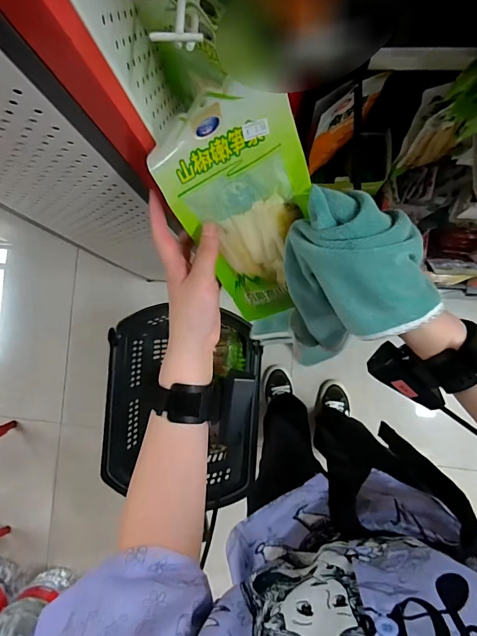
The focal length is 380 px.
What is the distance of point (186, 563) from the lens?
31.6 cm

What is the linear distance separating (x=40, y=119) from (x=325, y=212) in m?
0.25

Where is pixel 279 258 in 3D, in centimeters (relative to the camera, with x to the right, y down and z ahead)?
(3.7, -5.5, 35.1)

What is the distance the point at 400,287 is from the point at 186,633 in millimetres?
275

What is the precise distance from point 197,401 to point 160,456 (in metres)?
0.06

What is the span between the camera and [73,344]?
53.51 inches

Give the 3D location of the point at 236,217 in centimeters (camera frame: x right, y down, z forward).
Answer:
(-0.2, -8.9, 33.9)

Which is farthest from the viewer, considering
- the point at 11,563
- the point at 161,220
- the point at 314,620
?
the point at 11,563

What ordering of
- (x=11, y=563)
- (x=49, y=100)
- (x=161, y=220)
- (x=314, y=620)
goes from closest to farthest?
1. (x=314, y=620)
2. (x=49, y=100)
3. (x=161, y=220)
4. (x=11, y=563)

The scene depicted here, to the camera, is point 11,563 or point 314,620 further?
point 11,563

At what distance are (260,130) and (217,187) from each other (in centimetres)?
5.8

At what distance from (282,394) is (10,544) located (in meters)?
1.09

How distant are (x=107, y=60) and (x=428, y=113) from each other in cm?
56.0

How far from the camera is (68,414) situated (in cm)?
135.7

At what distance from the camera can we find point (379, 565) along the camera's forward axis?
265mm

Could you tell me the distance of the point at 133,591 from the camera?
0.27 meters

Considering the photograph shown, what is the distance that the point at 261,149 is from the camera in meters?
0.30

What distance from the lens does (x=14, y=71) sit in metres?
0.26

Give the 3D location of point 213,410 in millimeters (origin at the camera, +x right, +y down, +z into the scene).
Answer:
(-24, 89, 364)

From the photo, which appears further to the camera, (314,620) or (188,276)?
(188,276)

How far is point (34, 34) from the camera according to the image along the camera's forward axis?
22.9 centimetres

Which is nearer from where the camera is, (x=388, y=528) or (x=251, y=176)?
(x=251, y=176)

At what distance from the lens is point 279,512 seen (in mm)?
523
